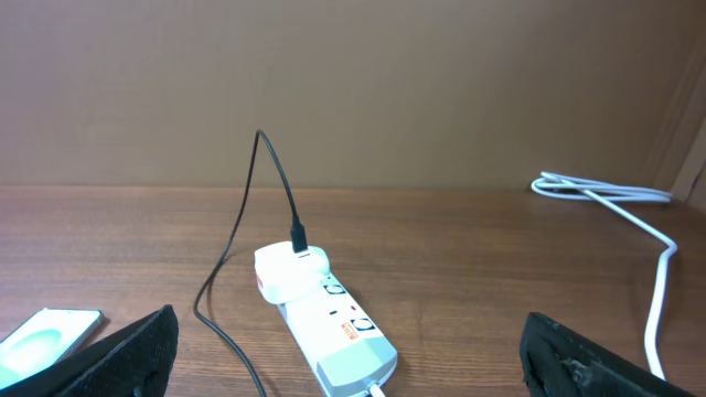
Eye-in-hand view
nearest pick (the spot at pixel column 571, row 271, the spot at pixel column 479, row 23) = The spot at pixel column 571, row 271.
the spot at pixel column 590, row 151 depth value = 61.1 cm.
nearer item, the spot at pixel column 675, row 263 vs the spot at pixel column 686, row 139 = The spot at pixel column 675, row 263.
